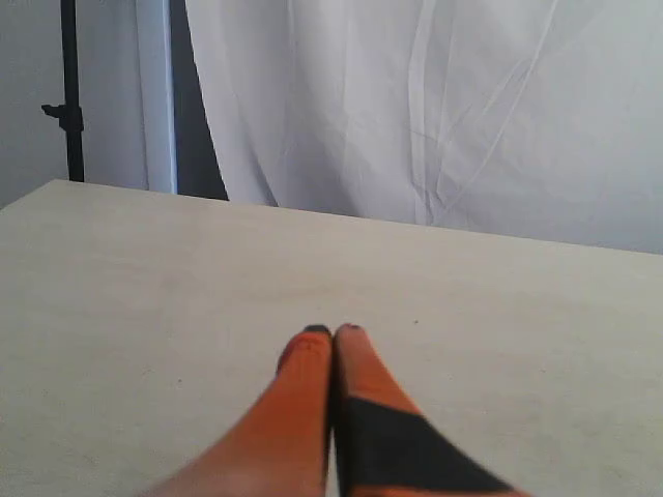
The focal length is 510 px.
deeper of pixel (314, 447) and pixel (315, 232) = pixel (315, 232)
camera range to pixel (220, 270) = 54.5 centimetres
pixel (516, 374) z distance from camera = 43.7 centimetres
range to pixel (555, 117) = 77.3 centimetres
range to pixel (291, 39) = 76.2 centimetres
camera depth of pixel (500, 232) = 86.8 centimetres
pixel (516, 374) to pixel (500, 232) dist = 46.5 centimetres
